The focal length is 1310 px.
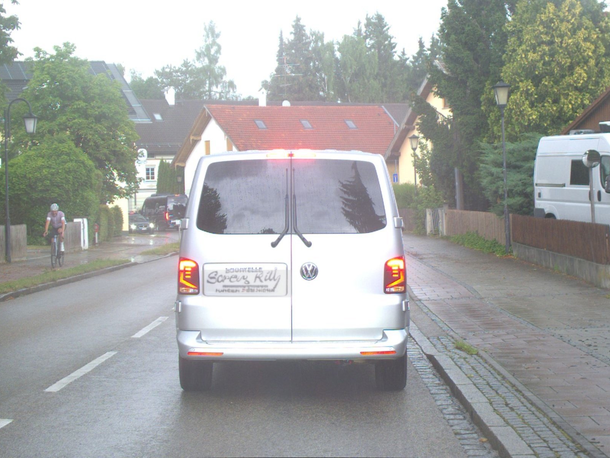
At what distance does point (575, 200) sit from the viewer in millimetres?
27992

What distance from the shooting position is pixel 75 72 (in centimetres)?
6021

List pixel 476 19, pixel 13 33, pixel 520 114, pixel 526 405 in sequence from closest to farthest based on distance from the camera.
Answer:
pixel 526 405 < pixel 13 33 < pixel 520 114 < pixel 476 19

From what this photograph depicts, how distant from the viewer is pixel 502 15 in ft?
126

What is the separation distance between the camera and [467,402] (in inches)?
397

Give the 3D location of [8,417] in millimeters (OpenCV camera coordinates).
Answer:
(-2152, 1358, 9485)

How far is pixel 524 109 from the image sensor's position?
3419 centimetres

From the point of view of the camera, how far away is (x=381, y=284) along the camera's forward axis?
9839 mm

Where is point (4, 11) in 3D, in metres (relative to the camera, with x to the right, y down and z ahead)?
(-7.40, -5.31, 32.09)

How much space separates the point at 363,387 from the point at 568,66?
25921 millimetres

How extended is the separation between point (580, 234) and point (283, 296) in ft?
50.2

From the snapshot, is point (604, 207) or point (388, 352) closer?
point (388, 352)

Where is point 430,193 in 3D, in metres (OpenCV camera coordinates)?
(5.86, -1.66, 61.07)

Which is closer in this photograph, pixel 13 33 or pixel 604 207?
pixel 604 207

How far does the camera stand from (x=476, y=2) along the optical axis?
128 ft

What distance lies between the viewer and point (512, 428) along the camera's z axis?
8449 mm

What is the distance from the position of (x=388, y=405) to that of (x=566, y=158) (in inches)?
768

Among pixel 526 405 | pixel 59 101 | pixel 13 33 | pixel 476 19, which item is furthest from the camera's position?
pixel 59 101

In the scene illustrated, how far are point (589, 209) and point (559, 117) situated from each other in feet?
23.7

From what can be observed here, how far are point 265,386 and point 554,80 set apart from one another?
26.5 meters

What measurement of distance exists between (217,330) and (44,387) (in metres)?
2.08

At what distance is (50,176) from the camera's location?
51666 mm

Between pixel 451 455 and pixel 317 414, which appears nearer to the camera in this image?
pixel 451 455
